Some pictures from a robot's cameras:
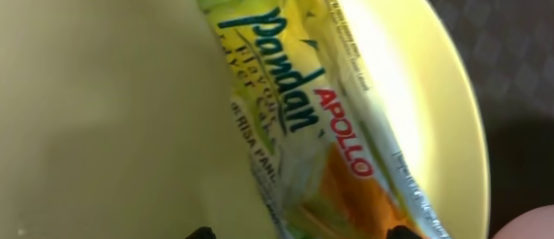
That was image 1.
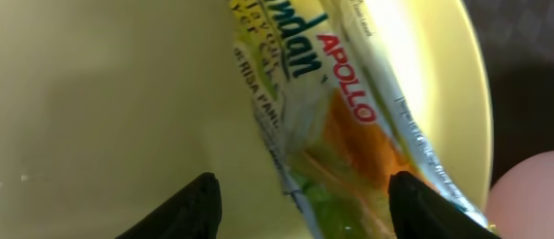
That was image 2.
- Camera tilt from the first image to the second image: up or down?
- down
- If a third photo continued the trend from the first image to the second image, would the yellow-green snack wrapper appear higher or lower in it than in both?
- higher
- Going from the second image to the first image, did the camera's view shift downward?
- no
